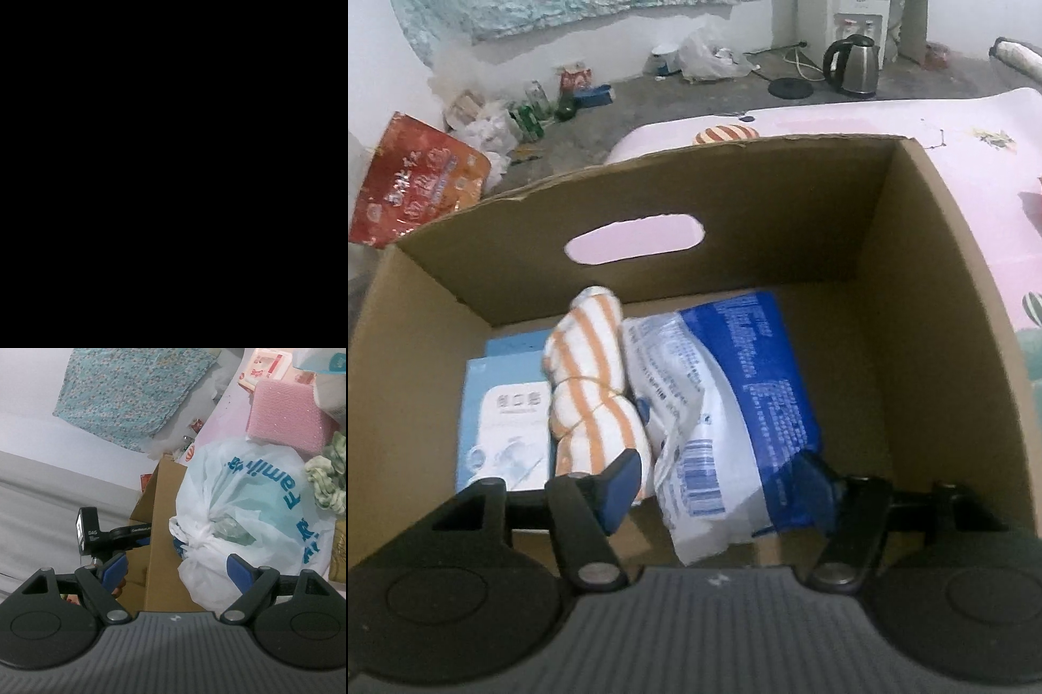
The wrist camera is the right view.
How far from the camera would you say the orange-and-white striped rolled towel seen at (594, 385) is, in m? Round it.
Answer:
Maybe 0.20 m.
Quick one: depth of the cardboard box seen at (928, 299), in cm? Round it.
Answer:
Its depth is about 15 cm.
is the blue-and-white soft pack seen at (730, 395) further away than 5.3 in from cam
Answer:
Yep.
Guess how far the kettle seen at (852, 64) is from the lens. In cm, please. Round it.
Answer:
It's about 98 cm away.
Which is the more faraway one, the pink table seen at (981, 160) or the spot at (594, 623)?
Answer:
The pink table seen at (981, 160) is further away.
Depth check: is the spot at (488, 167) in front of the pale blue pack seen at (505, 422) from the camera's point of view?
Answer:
Nope.
